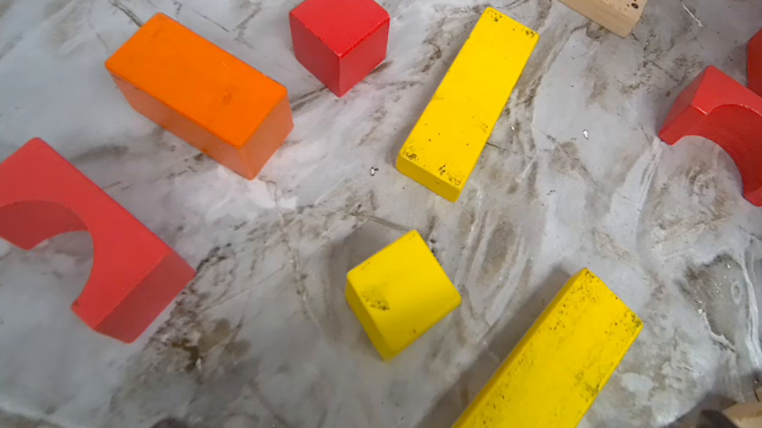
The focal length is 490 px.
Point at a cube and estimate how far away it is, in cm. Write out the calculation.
Position in the image: (336, 22)
Edge pixels: (305, 67), (372, 0)
Size in pixels = sqrt((372 - 305)^2 + (67 - 0)^2) = 95 px
Real size: about 3.9 cm
Distance = focal length * real size / size in pixels = 490 * 3.9 / 95 = 20.1 cm
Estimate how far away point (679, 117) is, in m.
0.224
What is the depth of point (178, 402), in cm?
15.9
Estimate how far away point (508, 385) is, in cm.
16.6
